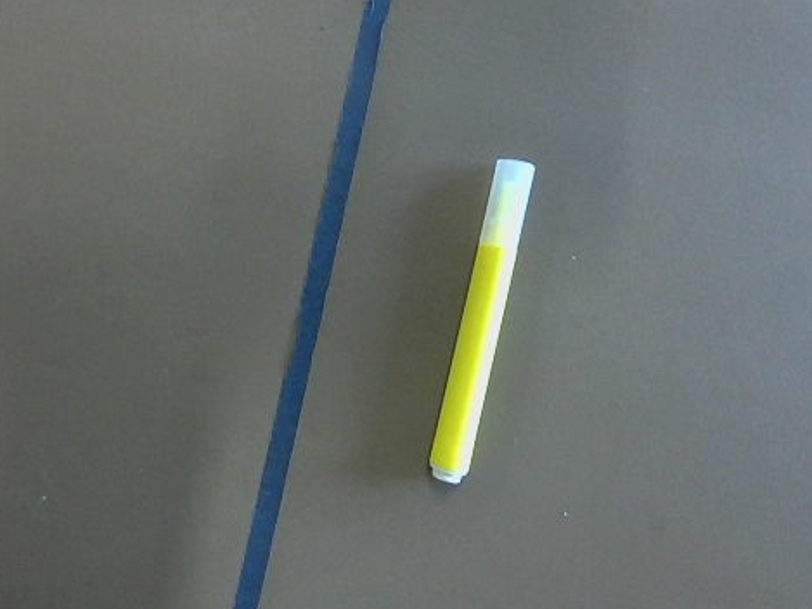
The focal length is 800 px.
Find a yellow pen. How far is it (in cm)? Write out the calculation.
Location: (482, 326)
Edge pixels: (445, 482), (516, 159)
Size in the image = √((516 − 445)² + (482 − 159)²) = 331 px
Actual size ≈ 13.3 cm
Distance from the camera = focal length × actual size / size in the image = 800 × 13.3 / 331 = 32.1 cm
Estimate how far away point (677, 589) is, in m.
0.332
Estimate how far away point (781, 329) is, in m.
0.330
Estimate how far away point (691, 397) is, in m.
0.331
